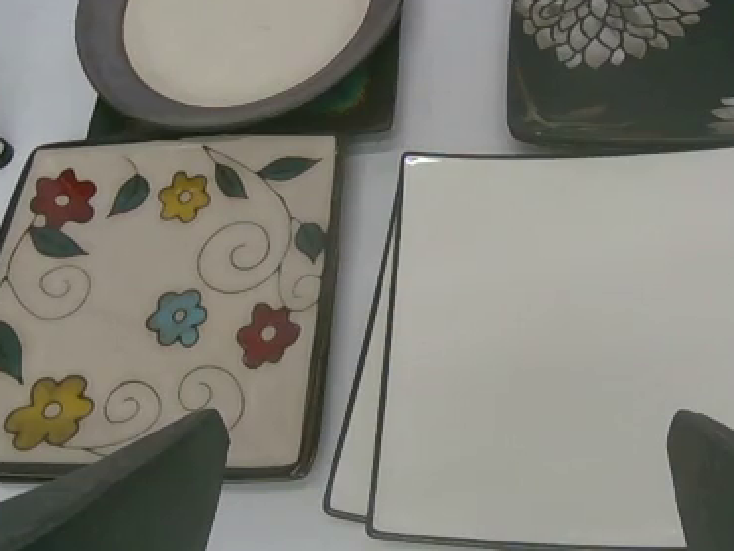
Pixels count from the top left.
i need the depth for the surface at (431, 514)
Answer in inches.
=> 15
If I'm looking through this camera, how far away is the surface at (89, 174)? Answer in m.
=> 0.51
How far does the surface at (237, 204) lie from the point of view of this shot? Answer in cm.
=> 48
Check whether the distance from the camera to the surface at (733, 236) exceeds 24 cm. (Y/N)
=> Y
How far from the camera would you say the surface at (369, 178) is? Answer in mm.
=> 477
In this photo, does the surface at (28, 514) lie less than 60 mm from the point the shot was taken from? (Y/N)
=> N
